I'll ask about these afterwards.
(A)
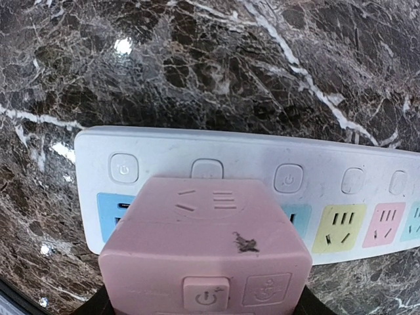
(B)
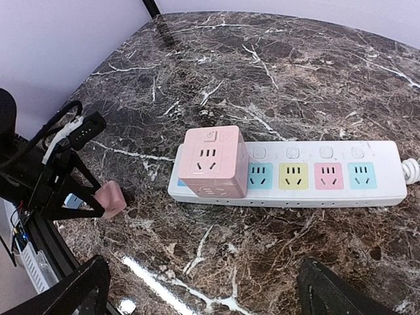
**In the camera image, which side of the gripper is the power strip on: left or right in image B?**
right

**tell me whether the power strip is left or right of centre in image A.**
right

